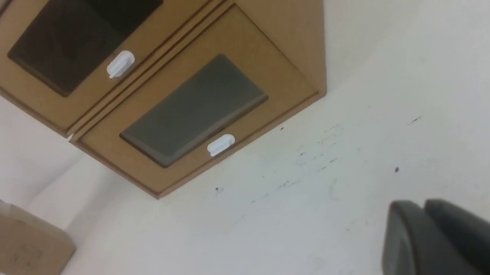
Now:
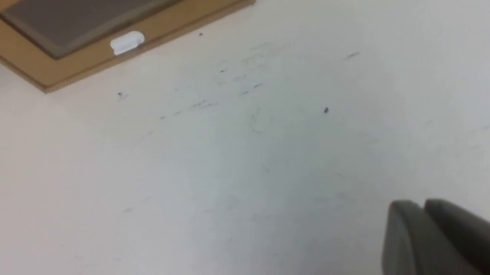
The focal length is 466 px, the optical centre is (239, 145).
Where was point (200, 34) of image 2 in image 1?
[281, 128]
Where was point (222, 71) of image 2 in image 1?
[301, 154]
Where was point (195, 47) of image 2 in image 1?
[277, 139]
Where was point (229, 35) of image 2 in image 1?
[306, 124]
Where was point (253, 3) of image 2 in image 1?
[324, 95]
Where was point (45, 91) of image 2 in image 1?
[157, 197]
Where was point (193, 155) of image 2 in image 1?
[281, 229]
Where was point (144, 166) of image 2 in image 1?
[240, 245]
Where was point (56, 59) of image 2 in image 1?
[165, 167]
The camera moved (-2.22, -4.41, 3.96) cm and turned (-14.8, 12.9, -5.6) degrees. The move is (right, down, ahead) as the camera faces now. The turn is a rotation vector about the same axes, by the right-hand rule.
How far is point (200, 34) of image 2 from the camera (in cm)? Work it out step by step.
Match in image 1: (281, 128)
Lens distortion: small
Without the rotation = (281, 128) rotated by (14.8, -12.9, 5.6) degrees = (182, 2)
Parallax in y = 2 - 34 = -32 px
Pixels from centre = 2 - 145 = -143 px
Depth = (focal length * move down - pixels from centre * move ahead) / parallax = (466 * (-4.41) - (-143) * 3.96) / (-32) = (-2055.06 - (-566.28)) / (-32) = -1488.78 / (-32) = 46.5 cm
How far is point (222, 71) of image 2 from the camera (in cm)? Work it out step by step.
Match in image 1: (301, 154)
Lens distortion: small
Without the rotation = (301, 154) rotated by (14.8, -12.9, 5.6) degrees = (200, 32)
Parallax in y = 32 - 71 = -39 px
Pixels from centre = 32 - 145 = -113 px
Depth = (focal length * move down - pixels from centre * move ahead) / parallax = (466 * (-4.41) - (-113) * 3.96) / (-39) = (-2055.06 - (-447.48)) / (-39) = -1607.58 / (-39) = 41.2 cm
